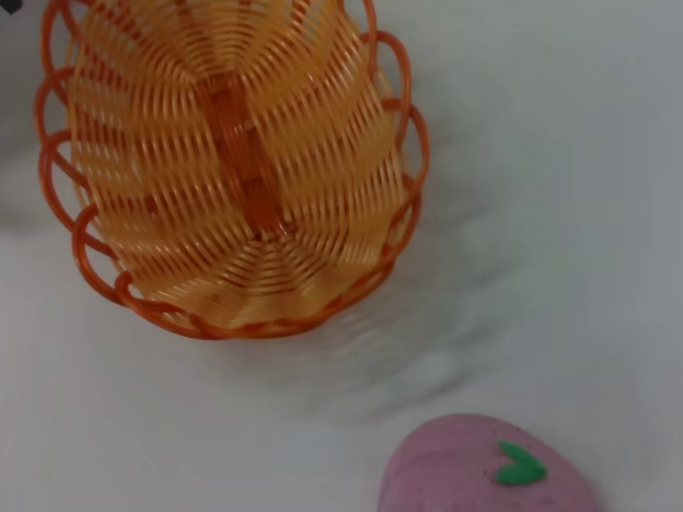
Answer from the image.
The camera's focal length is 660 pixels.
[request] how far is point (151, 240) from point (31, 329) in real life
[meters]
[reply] 0.057 m
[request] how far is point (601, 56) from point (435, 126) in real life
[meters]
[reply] 0.076 m
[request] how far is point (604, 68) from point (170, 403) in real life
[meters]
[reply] 0.214 m
